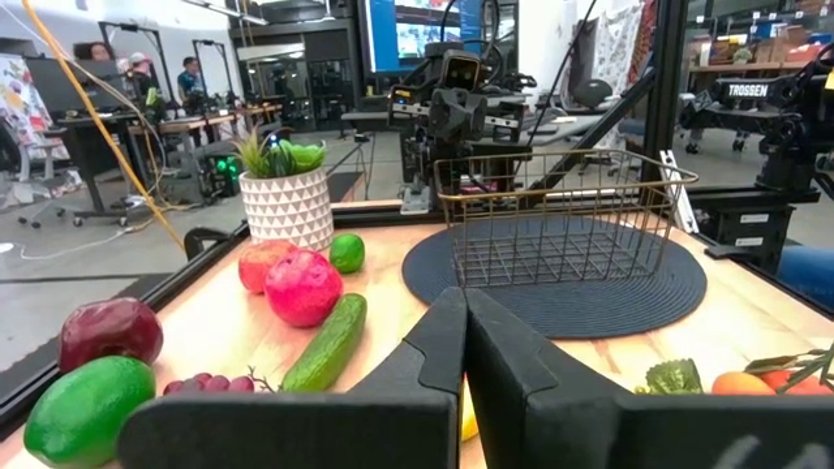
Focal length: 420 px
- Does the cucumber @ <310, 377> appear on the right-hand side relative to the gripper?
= no
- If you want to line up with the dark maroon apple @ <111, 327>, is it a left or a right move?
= left
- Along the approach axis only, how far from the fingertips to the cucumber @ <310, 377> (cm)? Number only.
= 17.7
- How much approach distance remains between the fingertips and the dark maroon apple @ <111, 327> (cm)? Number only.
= 21.8
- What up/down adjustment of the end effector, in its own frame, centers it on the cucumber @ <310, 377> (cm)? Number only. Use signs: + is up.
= -16.0
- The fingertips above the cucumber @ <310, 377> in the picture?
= yes
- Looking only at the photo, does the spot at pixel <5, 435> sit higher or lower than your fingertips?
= lower
